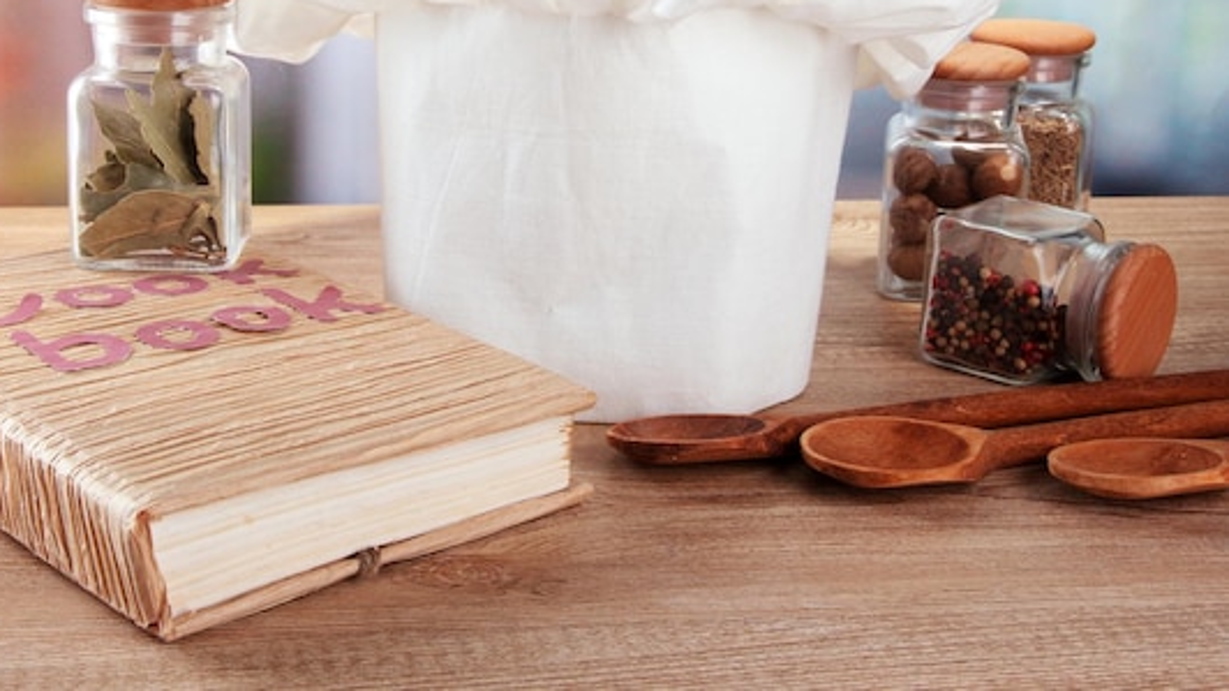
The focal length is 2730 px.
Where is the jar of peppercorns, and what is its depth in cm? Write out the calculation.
Position in the image: (1043, 296)
Edge pixels: (929, 278), (1174, 315)
Size in pixels = √((1174 - 929)² + (315 - 278)²) = 248 px
Actual size ≈ 8.4 cm
Distance from the camera = focal length × actual size / size in pixels = 2730 × 8.4 / 248 = 92.5 cm
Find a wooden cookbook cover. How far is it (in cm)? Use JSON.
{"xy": [188, 417], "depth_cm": 79.3}
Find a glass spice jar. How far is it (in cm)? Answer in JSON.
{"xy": [160, 125], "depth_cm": 93.3}
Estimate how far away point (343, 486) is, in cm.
77.4
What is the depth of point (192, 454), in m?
0.76
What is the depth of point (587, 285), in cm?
87.2
